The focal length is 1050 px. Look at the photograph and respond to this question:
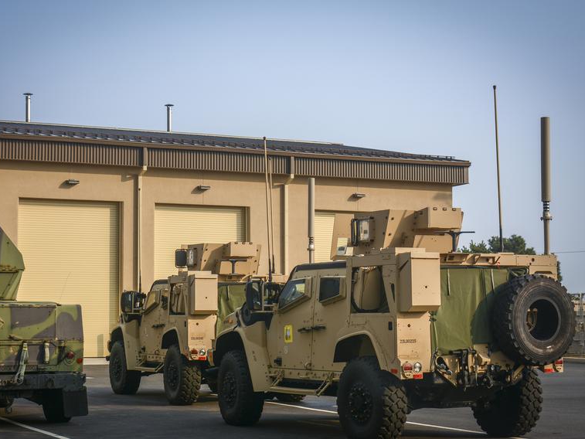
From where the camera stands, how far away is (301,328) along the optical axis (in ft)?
48.9

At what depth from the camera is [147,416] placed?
16892 mm

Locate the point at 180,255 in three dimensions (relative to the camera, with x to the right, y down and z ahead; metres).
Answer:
(-2.68, 0.86, 25.11)

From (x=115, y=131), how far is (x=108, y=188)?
9994 mm

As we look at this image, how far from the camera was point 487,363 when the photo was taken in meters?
13.0

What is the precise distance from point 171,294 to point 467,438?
325 inches

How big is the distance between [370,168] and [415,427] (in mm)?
24641

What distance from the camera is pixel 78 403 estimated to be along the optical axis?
51.2 ft

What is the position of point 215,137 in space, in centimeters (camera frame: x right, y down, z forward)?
(-339, -358, 4613)

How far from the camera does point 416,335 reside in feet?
40.8

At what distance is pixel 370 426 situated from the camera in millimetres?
12358

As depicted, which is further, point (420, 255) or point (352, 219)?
point (352, 219)

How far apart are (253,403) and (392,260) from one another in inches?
156

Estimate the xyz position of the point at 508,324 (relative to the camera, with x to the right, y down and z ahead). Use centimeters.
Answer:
(262, 128, 1287)

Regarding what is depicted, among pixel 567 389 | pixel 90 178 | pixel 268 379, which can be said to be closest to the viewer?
pixel 268 379

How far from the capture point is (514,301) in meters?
12.9

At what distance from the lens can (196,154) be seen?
36.6m

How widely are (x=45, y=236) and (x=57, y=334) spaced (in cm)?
1964

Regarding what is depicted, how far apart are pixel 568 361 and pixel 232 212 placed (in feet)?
41.5

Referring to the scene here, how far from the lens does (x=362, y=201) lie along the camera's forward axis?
39.4m

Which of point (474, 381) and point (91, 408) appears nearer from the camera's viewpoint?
point (474, 381)

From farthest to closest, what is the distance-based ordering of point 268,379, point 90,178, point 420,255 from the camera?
point 90,178 → point 268,379 → point 420,255
